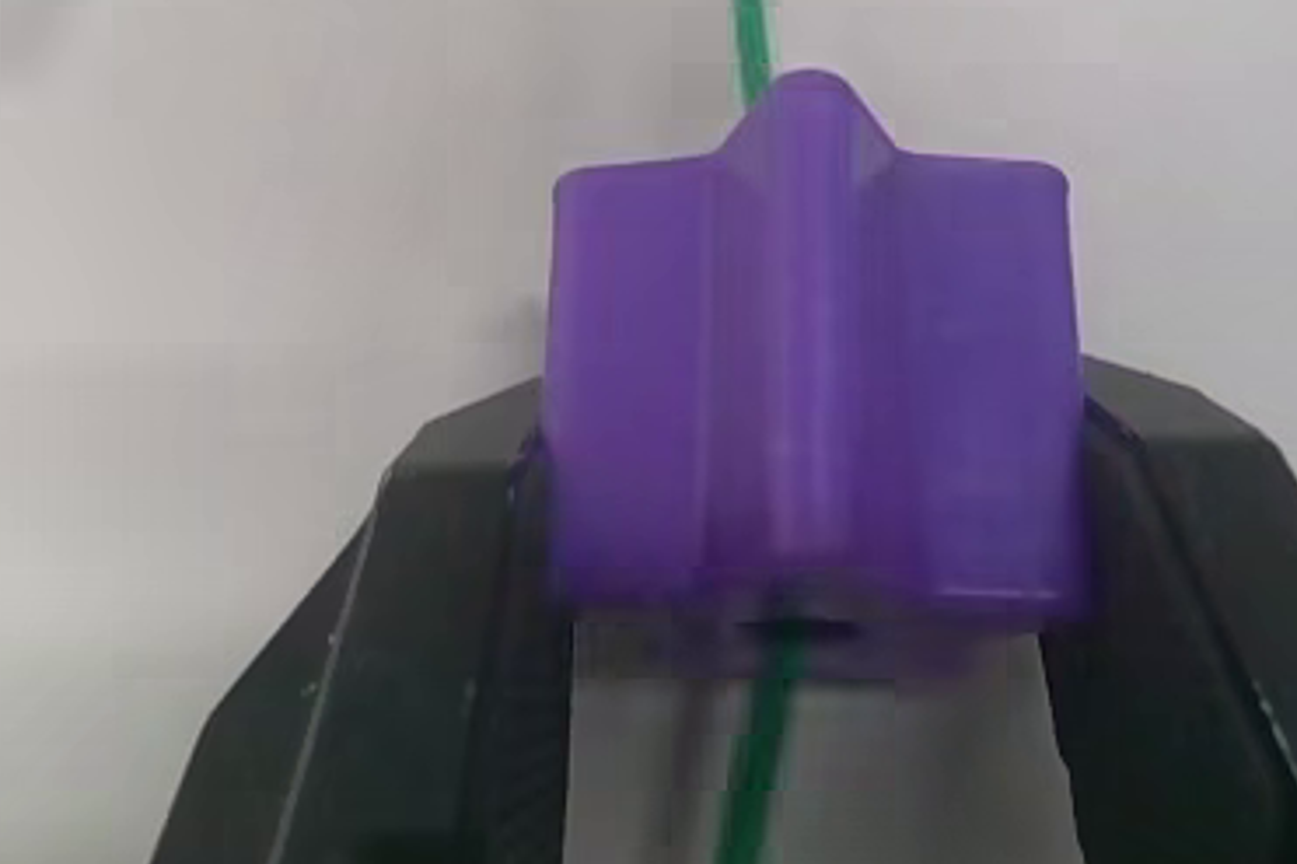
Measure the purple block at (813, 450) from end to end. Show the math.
Physical size: about 3.7 cm
Edge pixels: (805, 74), (818, 669)
Size in the image = sqrt((818 - 805)^2 + (669 - 74)^2) = 595 px
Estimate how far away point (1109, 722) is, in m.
0.073
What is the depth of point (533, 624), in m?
0.071
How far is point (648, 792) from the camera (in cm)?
8.9
